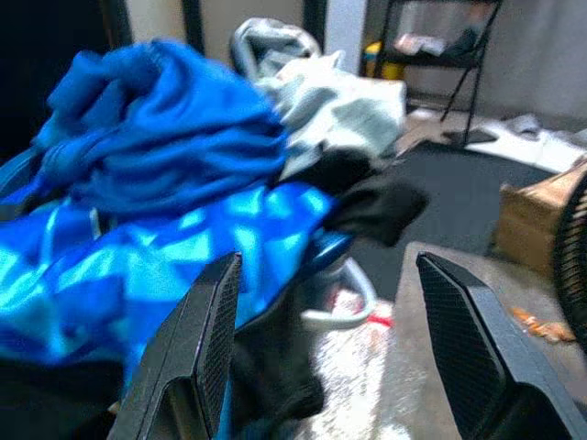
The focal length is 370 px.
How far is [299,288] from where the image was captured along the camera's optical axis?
199 millimetres

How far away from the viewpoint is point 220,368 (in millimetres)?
84

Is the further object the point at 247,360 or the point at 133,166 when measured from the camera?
the point at 133,166

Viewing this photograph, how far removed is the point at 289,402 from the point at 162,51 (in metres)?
0.244

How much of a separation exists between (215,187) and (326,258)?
8.0 centimetres

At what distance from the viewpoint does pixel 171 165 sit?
217 millimetres

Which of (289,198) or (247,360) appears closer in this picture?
(247,360)

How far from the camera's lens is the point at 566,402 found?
6.2cm

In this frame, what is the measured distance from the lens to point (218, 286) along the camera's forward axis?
0.088m

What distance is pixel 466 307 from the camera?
0.267ft

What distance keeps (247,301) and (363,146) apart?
168 millimetres

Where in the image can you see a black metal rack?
(438,60)

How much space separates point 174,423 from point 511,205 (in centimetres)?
112.3

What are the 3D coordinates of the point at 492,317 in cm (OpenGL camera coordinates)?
(4.2, -2.0, -7.8)

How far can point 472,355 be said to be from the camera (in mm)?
78

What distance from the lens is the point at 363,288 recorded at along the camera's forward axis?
14.57 inches

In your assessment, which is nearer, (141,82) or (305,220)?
(305,220)

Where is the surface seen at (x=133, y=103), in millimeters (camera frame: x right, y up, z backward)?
(-120, 88, -283)
